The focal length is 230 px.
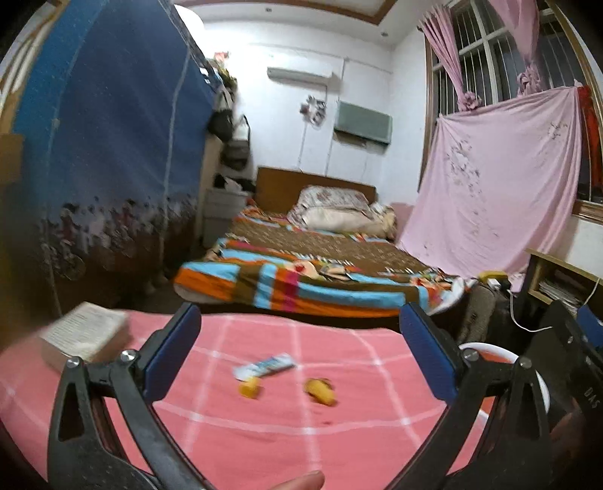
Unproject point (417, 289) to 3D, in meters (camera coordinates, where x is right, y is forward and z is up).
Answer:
(0.461, 0.794, -0.190)

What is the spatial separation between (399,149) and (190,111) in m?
2.14

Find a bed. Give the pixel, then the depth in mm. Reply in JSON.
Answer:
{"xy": [302, 271], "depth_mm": 802}

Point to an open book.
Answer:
(85, 334)

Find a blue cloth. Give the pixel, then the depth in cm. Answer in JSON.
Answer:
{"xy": [113, 132], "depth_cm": 58.9}

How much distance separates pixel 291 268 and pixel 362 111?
2.50m

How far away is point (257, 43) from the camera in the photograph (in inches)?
86.55

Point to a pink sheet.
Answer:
(498, 181)

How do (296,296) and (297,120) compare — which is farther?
(297,120)

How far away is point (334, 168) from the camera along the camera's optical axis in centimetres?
266.2

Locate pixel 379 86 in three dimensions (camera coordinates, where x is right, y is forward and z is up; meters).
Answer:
(1.099, 2.465, 2.063)

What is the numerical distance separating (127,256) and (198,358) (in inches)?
34.61

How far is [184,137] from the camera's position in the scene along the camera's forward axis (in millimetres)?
1250

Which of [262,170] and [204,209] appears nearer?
[204,209]

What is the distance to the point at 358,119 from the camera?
2478 mm

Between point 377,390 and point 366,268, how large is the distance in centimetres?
97.9

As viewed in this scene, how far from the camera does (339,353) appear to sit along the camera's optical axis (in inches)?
11.22

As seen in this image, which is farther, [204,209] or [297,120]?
[297,120]

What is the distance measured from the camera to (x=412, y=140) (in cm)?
201.9

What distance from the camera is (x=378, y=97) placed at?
2499 millimetres

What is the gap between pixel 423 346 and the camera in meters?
0.08
